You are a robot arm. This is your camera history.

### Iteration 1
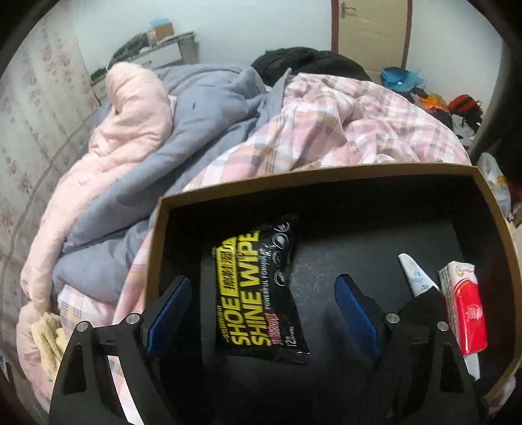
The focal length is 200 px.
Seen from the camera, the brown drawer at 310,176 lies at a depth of 0.138 m.

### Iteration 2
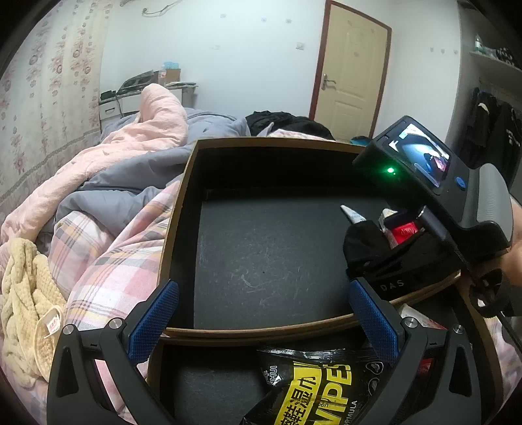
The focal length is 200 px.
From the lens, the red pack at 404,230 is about 0.212 m away.
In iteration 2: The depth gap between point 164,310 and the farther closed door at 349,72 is 1.444 m.
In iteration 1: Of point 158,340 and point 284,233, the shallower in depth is point 158,340.
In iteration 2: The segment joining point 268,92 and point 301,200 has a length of 1.827 m.
